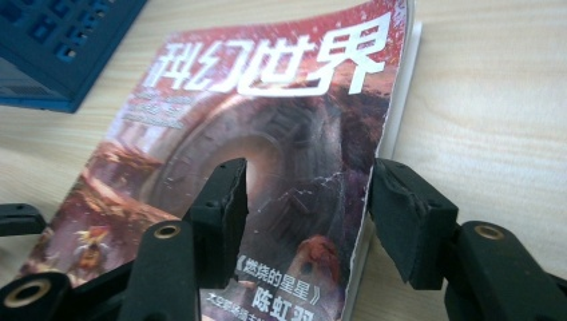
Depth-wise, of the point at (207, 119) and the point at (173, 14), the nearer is the point at (207, 119).
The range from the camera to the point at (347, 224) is 93mm.
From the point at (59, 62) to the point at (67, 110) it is 38mm.
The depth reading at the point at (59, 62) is 226mm.
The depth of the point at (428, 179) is 120mm.
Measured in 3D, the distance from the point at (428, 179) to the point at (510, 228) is 31mm.
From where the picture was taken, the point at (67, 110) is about 237mm away.
